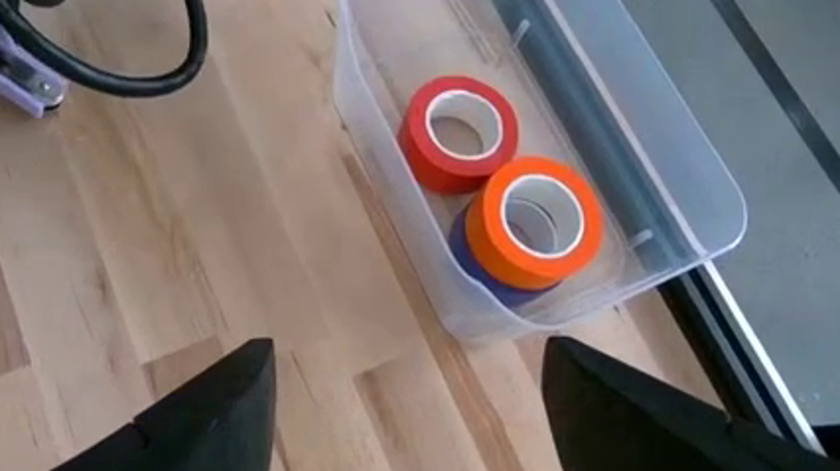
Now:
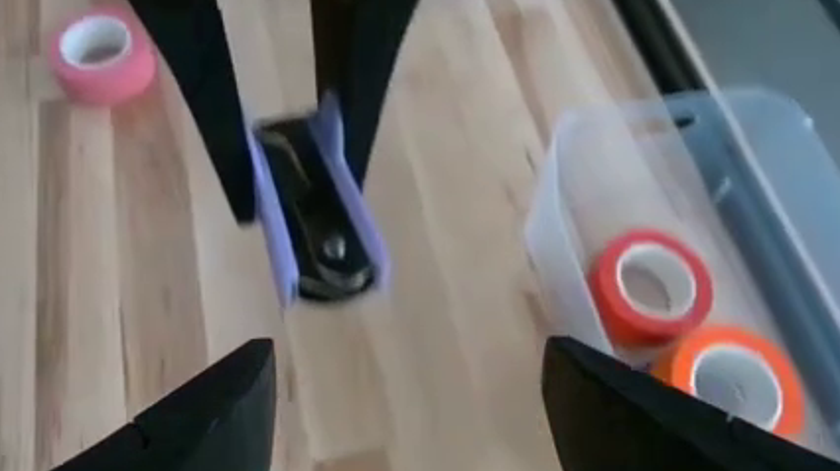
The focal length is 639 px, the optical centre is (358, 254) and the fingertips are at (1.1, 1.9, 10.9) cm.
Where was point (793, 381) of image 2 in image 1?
[594, 201]
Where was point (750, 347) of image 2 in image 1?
[555, 176]
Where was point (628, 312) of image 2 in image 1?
[440, 158]
